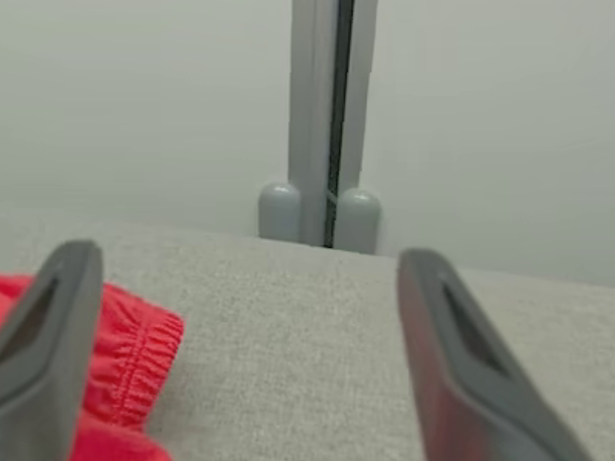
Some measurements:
1. what depth is the spot at (133, 262) at
Measure in centimeters. A rough figure will do. Just the number.
36
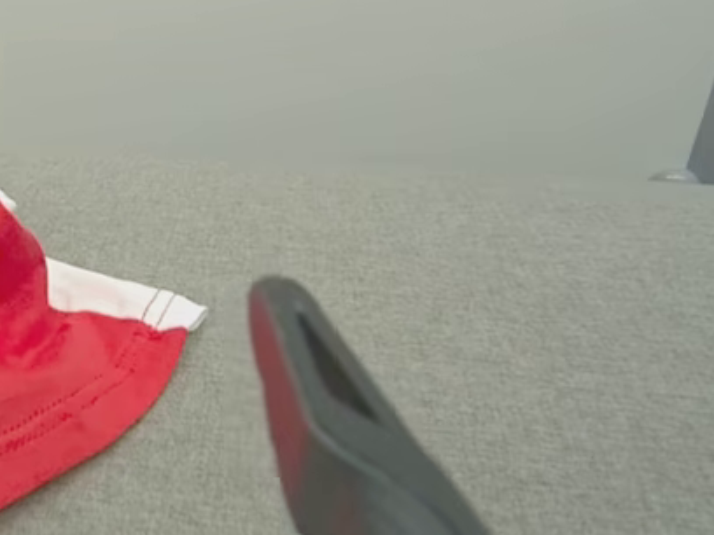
2. what depth is the spot at (11, 313) at
Measure in centimeters. A rough figure will do. Just the number.
26
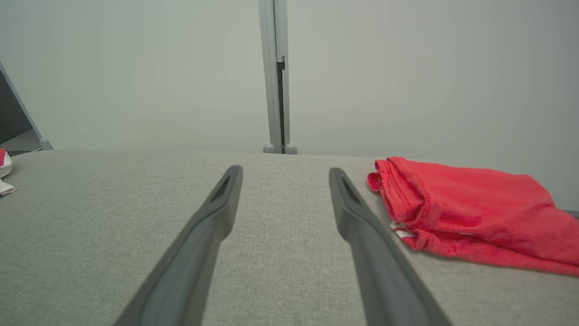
3. what depth is the spot at (397, 119) at
Measure in centimeters. A rough figure will do. Just the number.
62
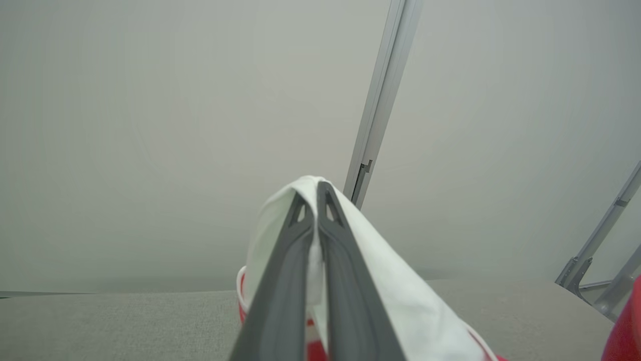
4. what depth is the spot at (379, 13) at
Measure in centimeters. A rough figure will do. Just the number.
49
